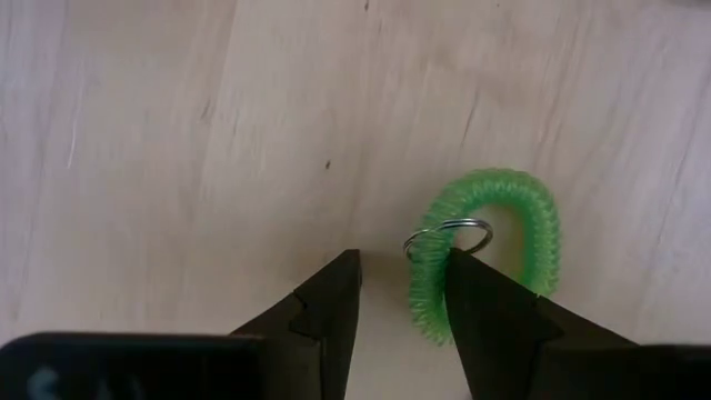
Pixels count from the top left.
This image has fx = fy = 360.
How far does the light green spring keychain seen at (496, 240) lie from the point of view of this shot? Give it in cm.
10.0 cm.
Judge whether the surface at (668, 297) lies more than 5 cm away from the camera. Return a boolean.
True
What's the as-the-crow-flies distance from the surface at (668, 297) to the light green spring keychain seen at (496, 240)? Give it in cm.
5.6 cm.
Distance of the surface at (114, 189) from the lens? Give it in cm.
9.8 cm.
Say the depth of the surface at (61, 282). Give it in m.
0.099 m.
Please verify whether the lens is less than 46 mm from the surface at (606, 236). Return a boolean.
False
